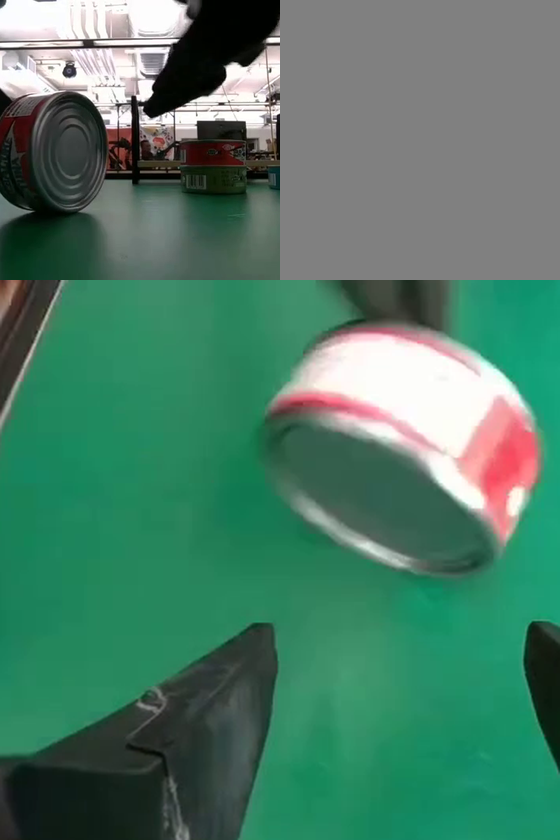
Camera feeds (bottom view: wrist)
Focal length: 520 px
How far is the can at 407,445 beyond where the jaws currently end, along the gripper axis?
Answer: Approximately 1.3 inches.
